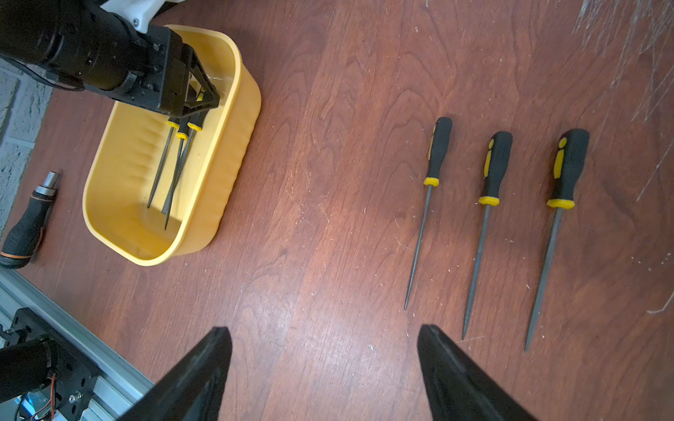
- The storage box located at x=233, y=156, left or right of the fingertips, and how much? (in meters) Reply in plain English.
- The left/right gap between the gripper fingers and the storage box located at x=233, y=156 measures 0.109 meters left.
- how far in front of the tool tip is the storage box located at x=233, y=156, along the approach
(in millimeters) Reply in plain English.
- The axial distance from the jaws to the storage box located at x=233, y=156 is 204 millimeters.
